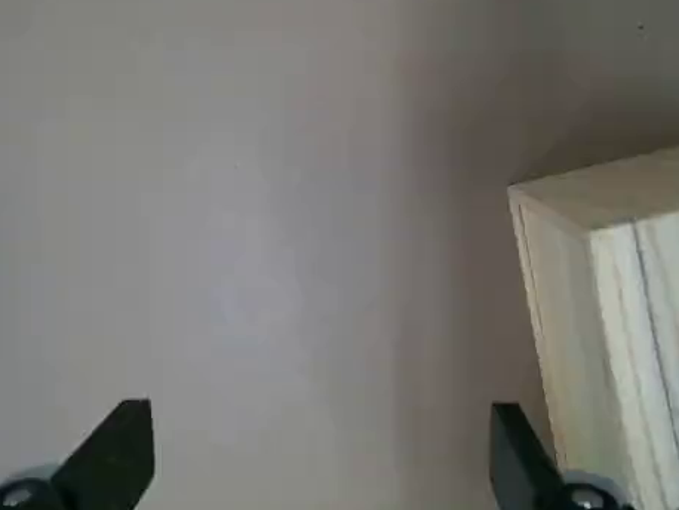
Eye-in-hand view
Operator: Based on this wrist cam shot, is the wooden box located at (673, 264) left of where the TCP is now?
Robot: No
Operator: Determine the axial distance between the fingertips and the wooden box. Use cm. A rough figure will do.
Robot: 20 centimetres
